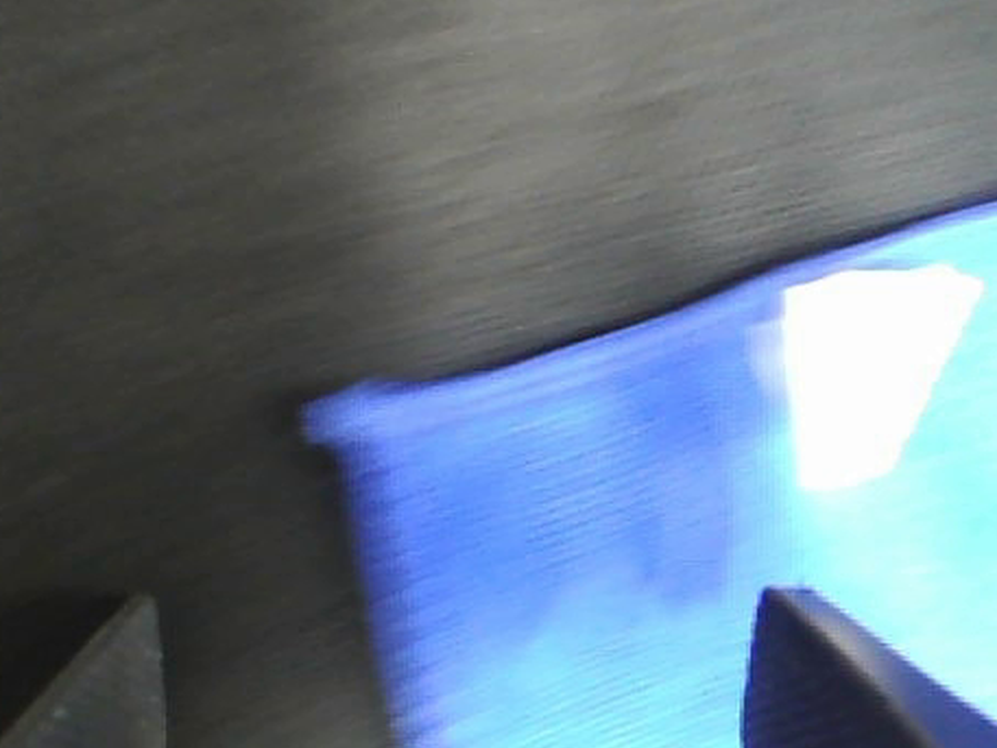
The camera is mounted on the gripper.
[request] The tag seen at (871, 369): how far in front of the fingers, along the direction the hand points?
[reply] 3.7 cm
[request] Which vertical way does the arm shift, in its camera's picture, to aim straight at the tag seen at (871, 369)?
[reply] up
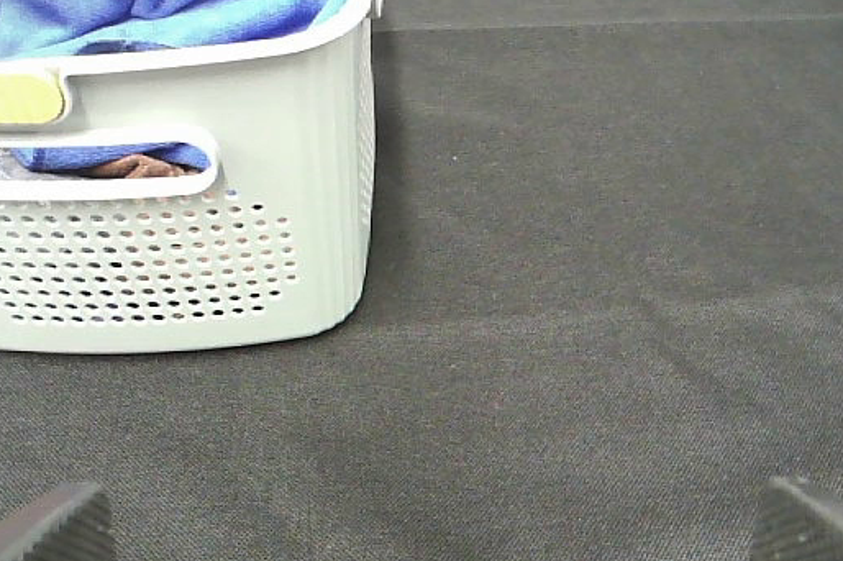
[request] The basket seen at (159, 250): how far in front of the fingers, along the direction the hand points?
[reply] 27.9 cm
